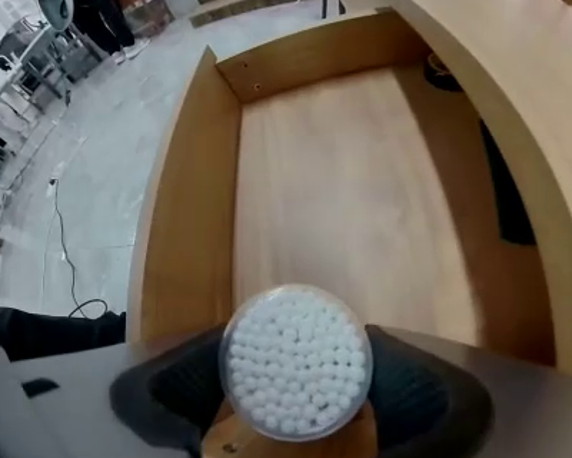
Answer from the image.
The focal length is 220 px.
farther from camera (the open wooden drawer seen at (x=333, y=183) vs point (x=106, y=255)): point (x=106, y=255)
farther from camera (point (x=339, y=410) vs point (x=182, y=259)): point (x=182, y=259)
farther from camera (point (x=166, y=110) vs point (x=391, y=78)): point (x=166, y=110)
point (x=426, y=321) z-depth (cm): 12.5
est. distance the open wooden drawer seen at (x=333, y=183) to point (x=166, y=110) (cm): 101.3
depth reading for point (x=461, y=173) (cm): 14.3
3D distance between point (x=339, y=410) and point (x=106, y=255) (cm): 87.6
